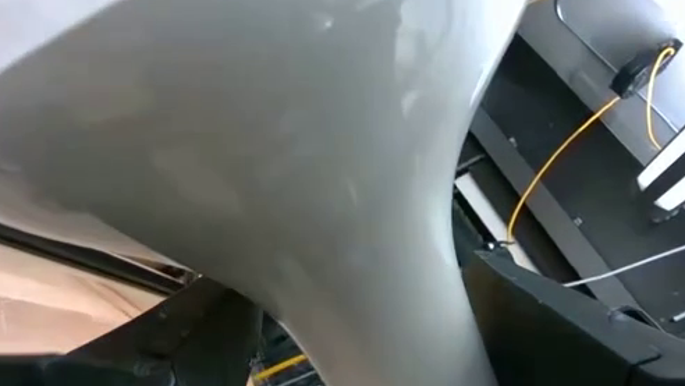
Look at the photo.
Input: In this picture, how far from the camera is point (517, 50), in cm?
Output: The depth is 413.5cm.
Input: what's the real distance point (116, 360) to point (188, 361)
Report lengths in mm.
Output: Straight line: 9mm.
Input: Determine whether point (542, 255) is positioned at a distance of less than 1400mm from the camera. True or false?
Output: false
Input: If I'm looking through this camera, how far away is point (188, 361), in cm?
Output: 5.9cm or so.
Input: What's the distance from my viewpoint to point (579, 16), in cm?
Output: Roughly 355.3cm.
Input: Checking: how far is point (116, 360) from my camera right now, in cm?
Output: Maybe 5.4cm.
